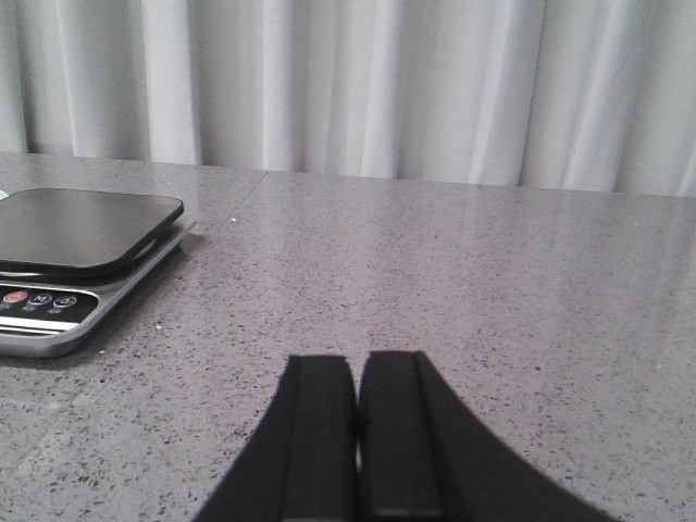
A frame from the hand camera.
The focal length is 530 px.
<question>What is the depth value of the spot at pixel (x=117, y=177) in centimetres? Roughly is fine.</question>
<answer>63</answer>
<question>Depth difference? the spot at pixel (x=588, y=285) vs. the spot at pixel (x=115, y=480). Answer in centimetres. Roughly is fine.</question>
<answer>20</answer>
<question>For this image, determine the depth of the spot at pixel (x=538, y=468). Answer in centimetres. Roughly is fine.</question>
<answer>24</answer>
<question>Find the distance between the spot at pixel (x=97, y=127) and the camera. Answer in centimetres. Roughly is fine.</question>
<answer>71</answer>
<question>Would the spot at pixel (x=209, y=226) be farther from the viewpoint than the spot at pixel (x=260, y=400)?</question>
<answer>yep</answer>
<question>How far are the spot at pixel (x=97, y=127) and the spot at pixel (x=538, y=468) from each other in centimetres? Roughly is fine.</question>
<answer>67</answer>
<question>What is the true 3D distance from the spot at pixel (x=588, y=285) to the spot at pixel (x=115, y=480) in centimetres? Roughly is fine.</question>
<answer>35</answer>
